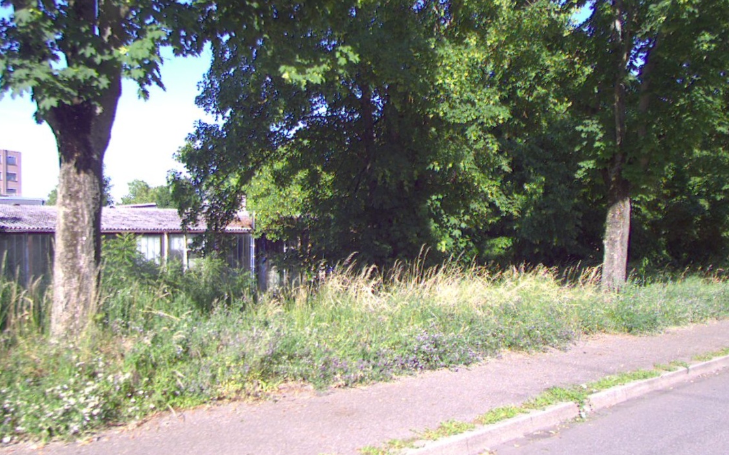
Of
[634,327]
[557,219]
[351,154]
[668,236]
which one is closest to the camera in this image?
[634,327]

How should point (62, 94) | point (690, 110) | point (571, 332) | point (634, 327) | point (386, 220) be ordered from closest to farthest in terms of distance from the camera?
point (62, 94) → point (571, 332) → point (634, 327) → point (690, 110) → point (386, 220)

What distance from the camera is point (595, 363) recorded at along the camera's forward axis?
27.5 feet

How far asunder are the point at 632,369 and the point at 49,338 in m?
6.55

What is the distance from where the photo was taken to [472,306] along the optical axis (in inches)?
395

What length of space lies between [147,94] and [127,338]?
2.17 m

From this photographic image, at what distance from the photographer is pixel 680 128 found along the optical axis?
45.2 feet

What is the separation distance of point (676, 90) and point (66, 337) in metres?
12.2

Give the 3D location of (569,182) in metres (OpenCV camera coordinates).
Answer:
(7.15, -1.52, 23.94)

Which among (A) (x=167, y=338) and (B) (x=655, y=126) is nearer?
(A) (x=167, y=338)

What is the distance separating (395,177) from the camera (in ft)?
44.3

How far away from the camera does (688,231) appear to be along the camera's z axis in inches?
1199

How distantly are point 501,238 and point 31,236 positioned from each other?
1854 centimetres

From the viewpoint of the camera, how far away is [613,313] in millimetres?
12119

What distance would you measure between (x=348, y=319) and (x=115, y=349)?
356cm

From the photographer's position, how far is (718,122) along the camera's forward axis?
51.0ft

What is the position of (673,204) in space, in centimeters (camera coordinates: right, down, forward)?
(1348, -96, 3029)

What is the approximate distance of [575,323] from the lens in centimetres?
1074

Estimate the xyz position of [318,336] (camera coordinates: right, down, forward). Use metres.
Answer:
(-0.56, 1.24, 7.59)

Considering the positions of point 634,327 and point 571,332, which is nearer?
point 571,332

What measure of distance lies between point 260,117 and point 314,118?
2.86 meters

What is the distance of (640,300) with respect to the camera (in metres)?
12.9

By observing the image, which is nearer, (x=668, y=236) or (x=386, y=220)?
(x=386, y=220)
